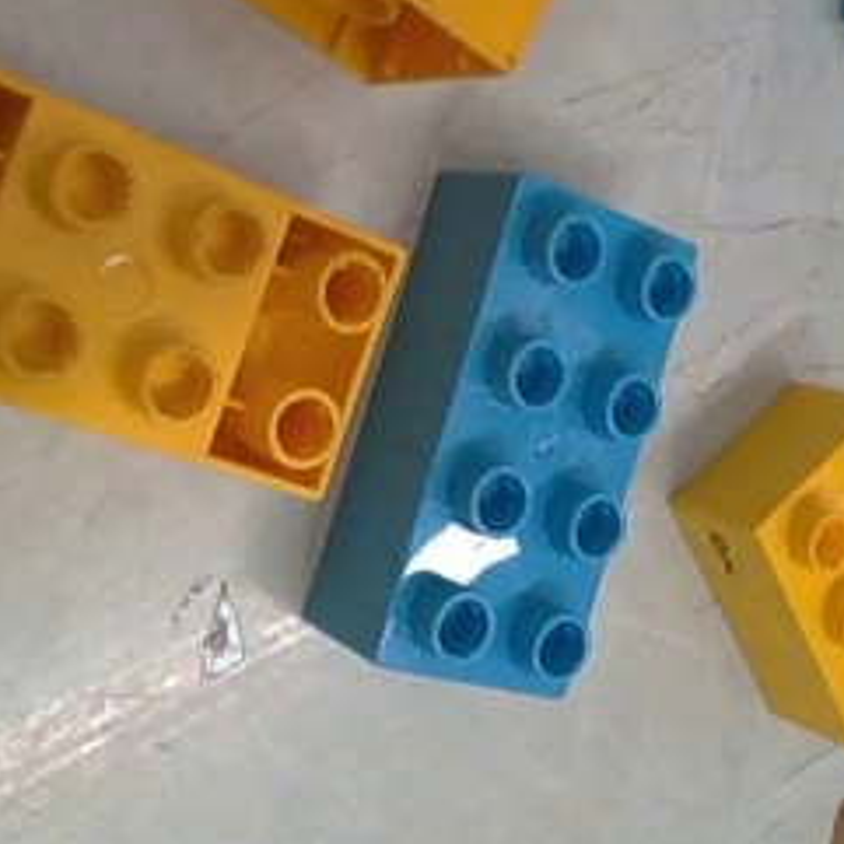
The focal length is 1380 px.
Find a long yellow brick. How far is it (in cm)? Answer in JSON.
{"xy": [92, 260], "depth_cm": 14.3}
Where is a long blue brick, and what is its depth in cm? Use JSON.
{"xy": [506, 436], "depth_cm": 17.3}
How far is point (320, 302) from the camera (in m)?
0.152
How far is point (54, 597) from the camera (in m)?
0.166
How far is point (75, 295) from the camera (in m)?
0.143
